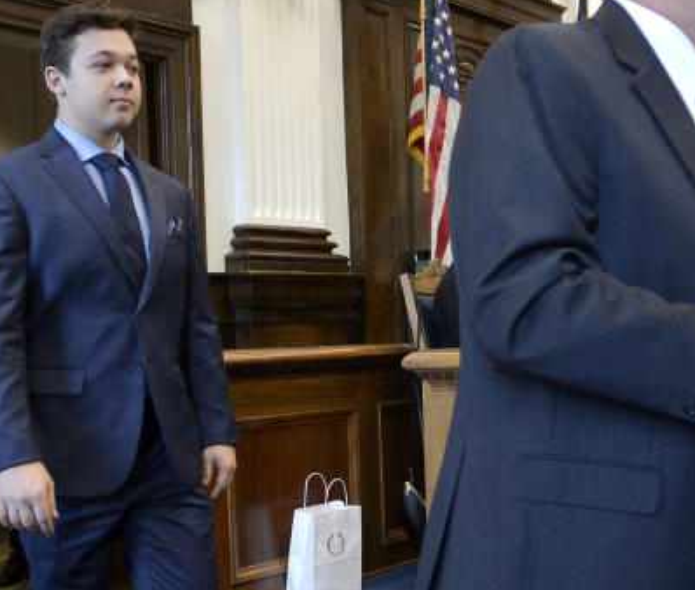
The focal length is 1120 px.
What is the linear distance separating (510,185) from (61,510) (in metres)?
1.28

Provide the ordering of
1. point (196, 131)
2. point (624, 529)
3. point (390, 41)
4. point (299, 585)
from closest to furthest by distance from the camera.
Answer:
1. point (624, 529)
2. point (299, 585)
3. point (196, 131)
4. point (390, 41)

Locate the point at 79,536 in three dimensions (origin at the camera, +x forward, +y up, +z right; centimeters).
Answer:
(212, -47, -52)

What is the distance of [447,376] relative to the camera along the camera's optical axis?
2493 mm

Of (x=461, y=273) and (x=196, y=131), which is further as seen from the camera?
(x=196, y=131)

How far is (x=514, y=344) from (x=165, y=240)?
4.12ft

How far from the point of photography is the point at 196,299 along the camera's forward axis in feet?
7.94

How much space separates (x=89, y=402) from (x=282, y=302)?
2.44 meters

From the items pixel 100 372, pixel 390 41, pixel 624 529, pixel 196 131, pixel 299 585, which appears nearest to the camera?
pixel 624 529

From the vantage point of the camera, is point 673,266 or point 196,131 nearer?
point 673,266

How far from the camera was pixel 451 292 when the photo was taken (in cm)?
301

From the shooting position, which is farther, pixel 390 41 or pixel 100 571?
pixel 390 41

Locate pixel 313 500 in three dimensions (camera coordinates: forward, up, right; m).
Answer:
(3.54, -0.66, -0.11)

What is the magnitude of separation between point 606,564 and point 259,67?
3598 millimetres

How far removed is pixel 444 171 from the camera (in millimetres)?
4270

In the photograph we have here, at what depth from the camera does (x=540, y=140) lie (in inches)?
48.1

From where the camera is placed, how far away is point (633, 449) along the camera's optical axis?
3.98ft

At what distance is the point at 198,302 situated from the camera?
2.42 m

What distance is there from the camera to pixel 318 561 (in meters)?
3.28

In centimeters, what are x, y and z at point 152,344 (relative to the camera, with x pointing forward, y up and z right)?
(221, -10, -39)

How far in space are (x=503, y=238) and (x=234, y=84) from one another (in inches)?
134

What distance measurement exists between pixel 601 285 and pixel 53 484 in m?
1.27

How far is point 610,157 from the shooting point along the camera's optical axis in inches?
48.9
